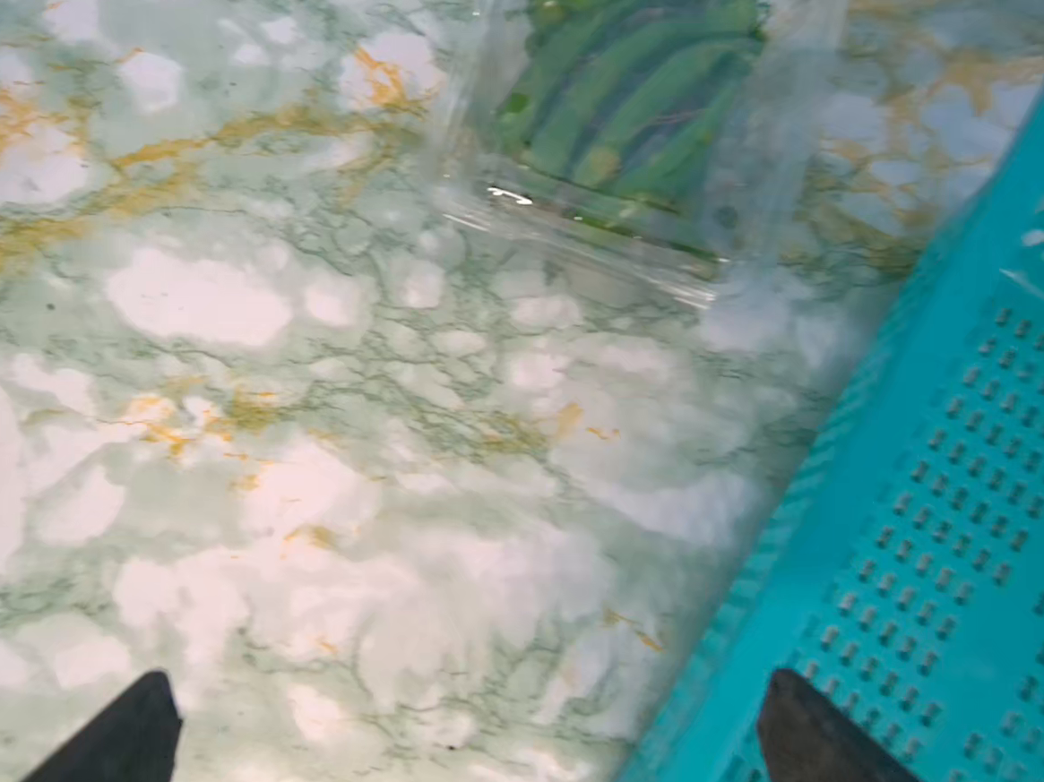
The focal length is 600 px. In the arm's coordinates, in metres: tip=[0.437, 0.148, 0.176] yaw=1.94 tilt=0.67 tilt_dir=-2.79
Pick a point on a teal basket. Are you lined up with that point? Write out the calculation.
Teal basket: pixel (1013, 570)
Going straight down, the gripper lands at: (445, 580)
Offset right in the image ≈ 0.233 m
Offset up in the image ≈ 0.005 m
Image right, in the arm's axes = (cos(yaw), sin(yaw)) = (cos(1.94), sin(1.94)) = (-0.361, 0.933)
Image up, in the arm's axes = (-sin(yaw), cos(yaw)) = (-0.933, -0.361)
Move = offset right * image right + offset up * image up = 0.233 * (-0.361, 0.933) + 0.005 * (-0.933, -0.361) = (-0.089, 0.216) m
Goal = tip + move = (0.437, 0.148) + (-0.089, 0.216) = (0.348, 0.364) m
Length of the move = sqrt((-0.089)^2 + 0.216^2) = 0.234 m
Lined up (within 0.02 m)? 0.234 >= 0.02, so no
